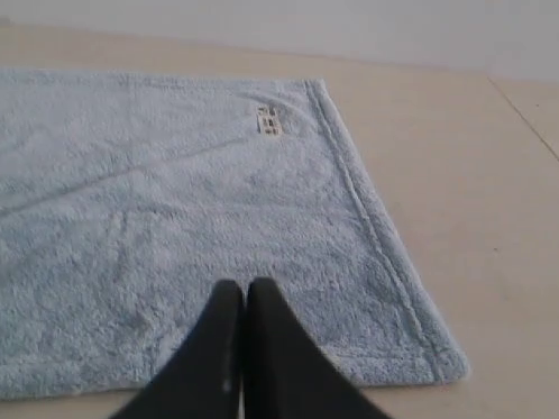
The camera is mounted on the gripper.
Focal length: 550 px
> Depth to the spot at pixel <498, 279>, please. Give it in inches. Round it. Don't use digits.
Fifteen inches
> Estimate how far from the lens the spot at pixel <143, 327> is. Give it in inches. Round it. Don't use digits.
Twelve inches
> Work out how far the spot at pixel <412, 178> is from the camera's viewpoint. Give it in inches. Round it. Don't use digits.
Eighteen inches
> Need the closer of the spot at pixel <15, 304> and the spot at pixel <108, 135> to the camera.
The spot at pixel <15, 304>
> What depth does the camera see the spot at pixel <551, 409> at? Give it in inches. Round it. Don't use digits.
Twelve inches
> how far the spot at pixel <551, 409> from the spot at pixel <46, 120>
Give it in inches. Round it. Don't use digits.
Sixteen inches
